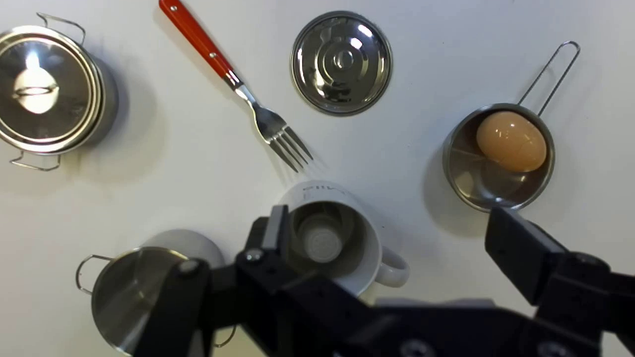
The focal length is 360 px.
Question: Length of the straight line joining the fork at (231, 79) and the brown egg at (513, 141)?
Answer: 251 mm.

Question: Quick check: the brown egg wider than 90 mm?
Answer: No.

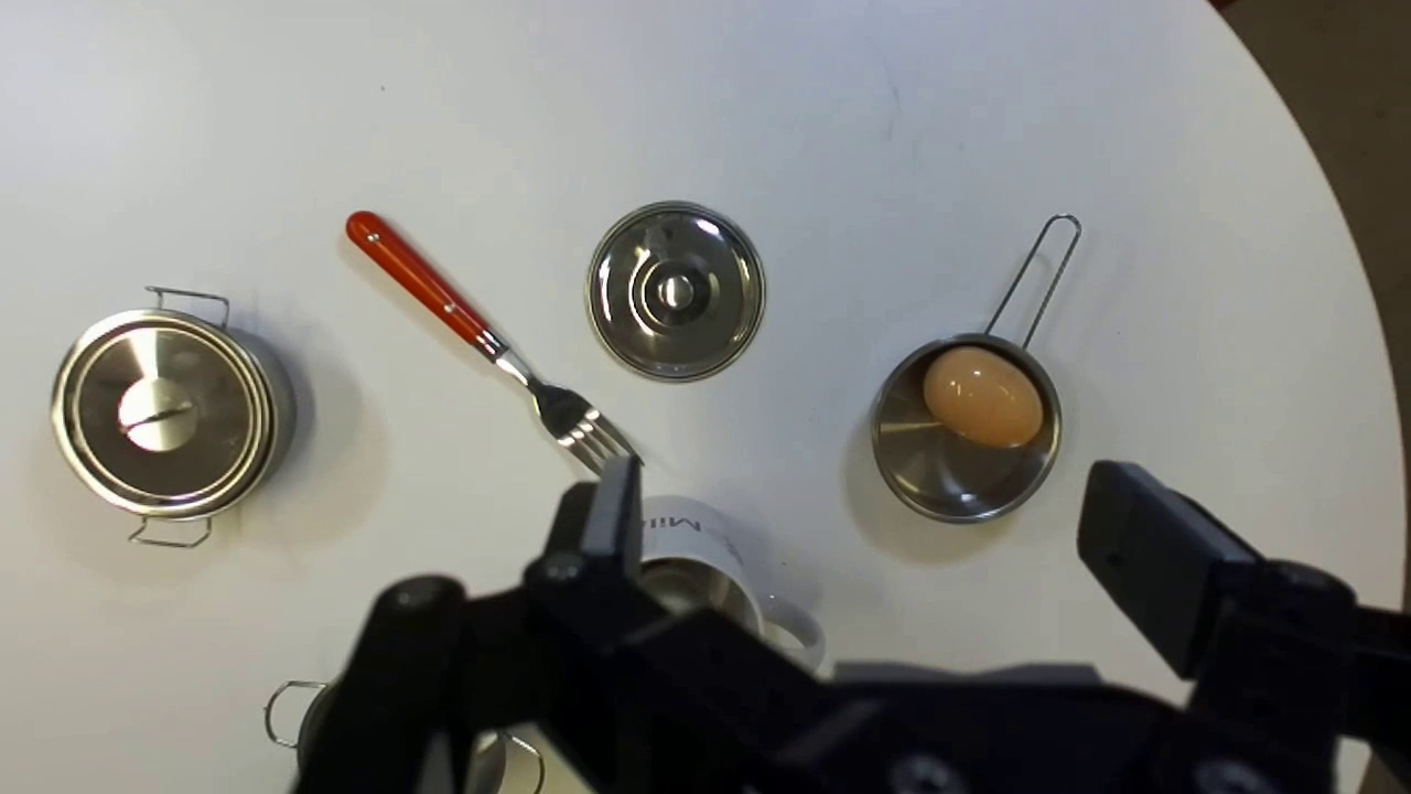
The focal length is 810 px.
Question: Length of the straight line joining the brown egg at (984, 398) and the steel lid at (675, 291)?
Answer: 164 mm.

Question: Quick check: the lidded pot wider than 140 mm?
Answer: No.

